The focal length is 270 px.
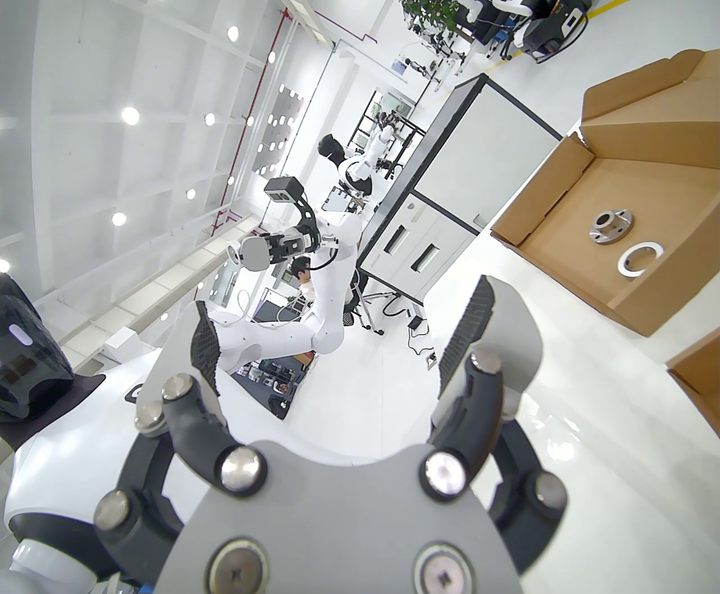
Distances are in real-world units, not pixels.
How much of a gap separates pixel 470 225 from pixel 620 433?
31.23 inches

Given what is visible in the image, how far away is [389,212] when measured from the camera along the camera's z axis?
3.061 feet

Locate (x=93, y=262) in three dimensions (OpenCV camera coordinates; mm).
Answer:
(-3910, -398, 4127)

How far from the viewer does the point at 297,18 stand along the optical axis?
5022 millimetres

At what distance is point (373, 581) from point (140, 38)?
4912 millimetres

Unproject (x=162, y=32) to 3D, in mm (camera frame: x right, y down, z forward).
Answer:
(-2315, -3276, 3221)

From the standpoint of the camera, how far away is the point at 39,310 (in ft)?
11.704

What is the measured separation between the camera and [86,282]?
161.96 inches

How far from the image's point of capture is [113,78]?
3.001m

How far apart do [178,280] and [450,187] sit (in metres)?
5.955

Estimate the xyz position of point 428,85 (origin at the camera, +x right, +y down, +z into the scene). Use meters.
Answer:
(1.454, -3.513, 4.510)

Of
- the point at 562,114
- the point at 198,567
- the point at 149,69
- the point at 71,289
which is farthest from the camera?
the point at 71,289

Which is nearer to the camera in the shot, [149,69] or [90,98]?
[90,98]

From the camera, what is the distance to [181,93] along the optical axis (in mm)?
3989

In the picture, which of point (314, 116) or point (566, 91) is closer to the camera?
point (566, 91)

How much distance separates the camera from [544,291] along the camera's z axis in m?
0.425

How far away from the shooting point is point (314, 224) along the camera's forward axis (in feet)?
1.720

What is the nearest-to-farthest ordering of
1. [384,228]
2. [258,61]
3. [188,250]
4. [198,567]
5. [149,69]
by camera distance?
[198,567] → [384,228] → [149,69] → [258,61] → [188,250]

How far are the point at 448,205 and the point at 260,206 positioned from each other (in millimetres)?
6222

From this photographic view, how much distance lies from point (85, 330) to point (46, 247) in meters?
1.649

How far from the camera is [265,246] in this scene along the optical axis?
0.455 m

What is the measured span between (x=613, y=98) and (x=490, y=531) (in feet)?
2.175

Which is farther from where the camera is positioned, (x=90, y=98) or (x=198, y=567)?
(x=90, y=98)
